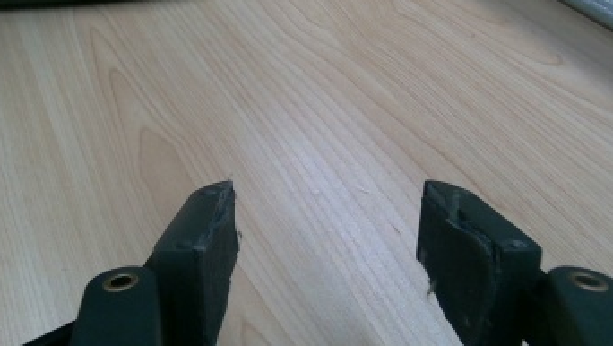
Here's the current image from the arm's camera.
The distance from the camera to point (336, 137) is 21 cm.
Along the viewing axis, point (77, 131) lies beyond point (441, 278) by 14 cm.
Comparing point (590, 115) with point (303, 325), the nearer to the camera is point (303, 325).
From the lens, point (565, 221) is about 18 cm away.
